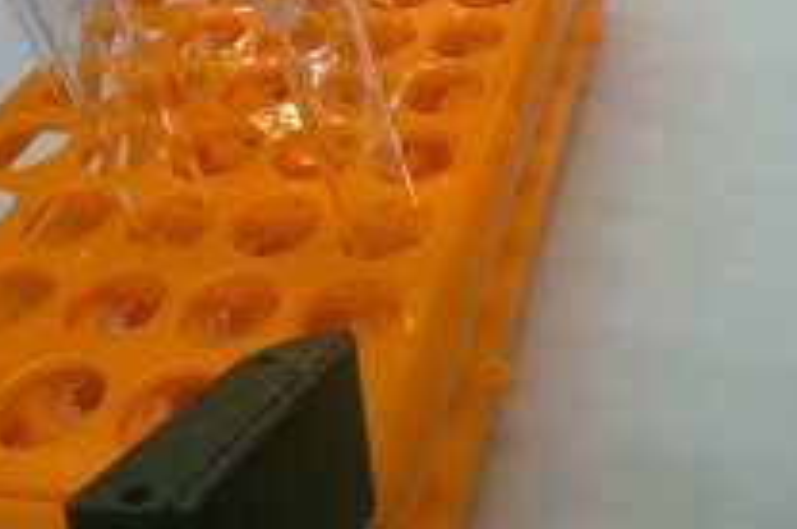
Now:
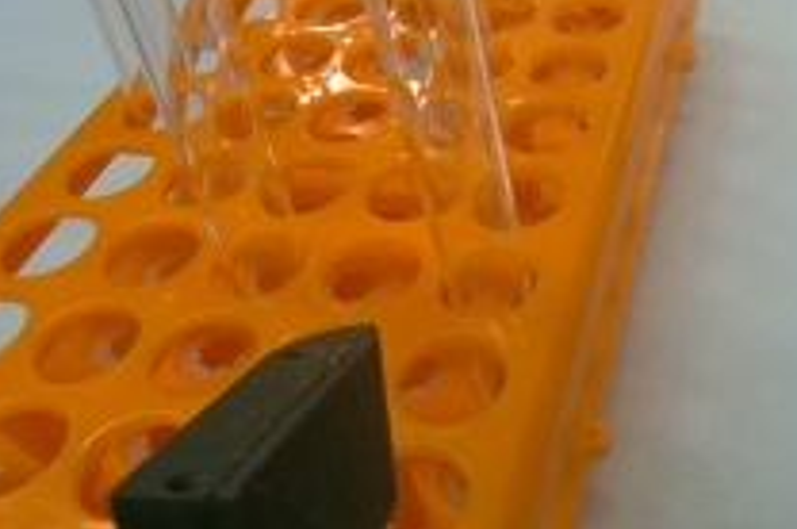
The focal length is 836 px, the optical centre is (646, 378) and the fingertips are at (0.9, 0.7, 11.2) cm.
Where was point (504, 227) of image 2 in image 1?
[400, 184]
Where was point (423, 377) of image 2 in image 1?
[323, 312]
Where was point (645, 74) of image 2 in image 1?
[545, 46]
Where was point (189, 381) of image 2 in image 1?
[103, 328]
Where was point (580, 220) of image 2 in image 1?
[472, 179]
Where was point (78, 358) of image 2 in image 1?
out of view
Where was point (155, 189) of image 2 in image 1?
[70, 161]
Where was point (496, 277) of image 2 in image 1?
[393, 227]
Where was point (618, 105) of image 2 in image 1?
[512, 75]
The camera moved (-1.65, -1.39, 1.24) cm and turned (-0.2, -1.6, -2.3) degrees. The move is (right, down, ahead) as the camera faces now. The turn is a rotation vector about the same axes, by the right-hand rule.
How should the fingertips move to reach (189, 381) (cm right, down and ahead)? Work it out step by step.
Same point in image 1: (103, 328)
Lens distortion: small
With the camera's turn undone = (103, 328) rotated by (0.2, 1.6, 2.3) degrees = (138, 305)
Parallax in y = 305 - 381 = -76 px
Pixels from centre = 305 - 378 = -73 px
Depth = (focal length * move down - pixels from centre * move ahead) / parallax = (836 * (-1.39) - (-73) * 1.24) / (-76) = (-1162.04 - (-90.52)) / (-76) = -1071.52 / (-76) = 14.1 cm
Right of the camera = (x - centre x) * depth / focal length = (189 - 646) * 14.1 / 836 = -7.7 cm
Down from the camera = (y - centre y) * depth / focal length = (381 - 378) * 14.1 / 836 = 0.1 cm
From the fingertips = (right, down, depth) - fingertips = (-7.7, 0.1, 14.1) - (0.9, 0.7, 11.2) = (-8.6, -0.6, 2.9) cm
Is that point where the fingertips would close? no
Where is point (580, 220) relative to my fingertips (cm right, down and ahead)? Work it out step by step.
Same point in image 1: (472, 179)
Lens distortion: small
With the camera's turn undone = (472, 179) rotated by (0.2, 1.6, 2.3) degrees = (504, 171)
Parallax in x = 504 - 580 = -76 px
Pixels from centre = 504 - 646 = -142 px
Depth = (focal length * move right - pixels from centre * move ahead) / parallax = (836 * (-1.65) - (-142) * 1.24) / (-76) = (-1379.4 - (-176.08)) / (-76) = -1203.32 / (-76) = 15.8 cm
Right of the camera = (x - centre x) * depth / focal length = (580 - 646) * 15.8 / 836 = -1.2 cm
Down from the camera = (y - centre y) * depth / focal length = (220 - 378) * 15.8 / 836 = -3.0 cm
From the fingertips = (right, down, depth) - fingertips = (-1.2, -3.0, 15.8) - (0.9, 0.7, 11.2) = (-2.1, -3.7, 4.6) cm
Is that point where the fingertips would close? no
